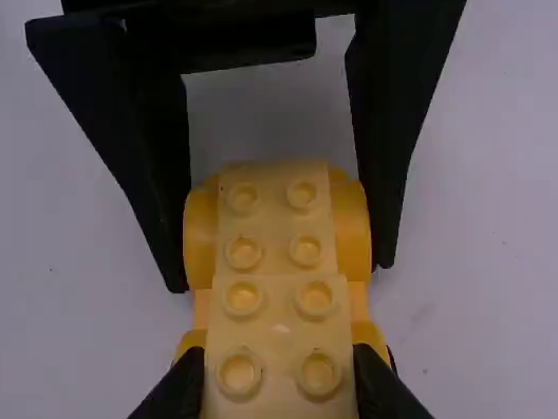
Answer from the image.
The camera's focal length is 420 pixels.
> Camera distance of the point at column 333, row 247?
Roughly 10.6 cm from the viewpoint.
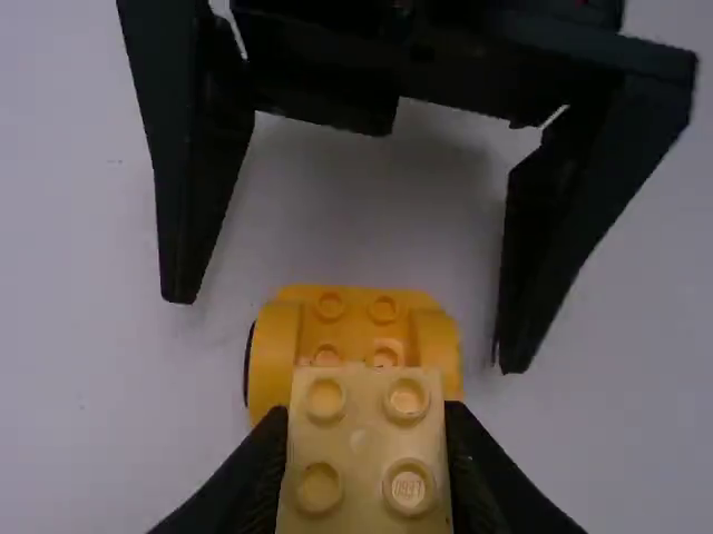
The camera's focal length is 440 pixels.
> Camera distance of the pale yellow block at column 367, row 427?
Roughly 8.6 cm from the viewpoint.
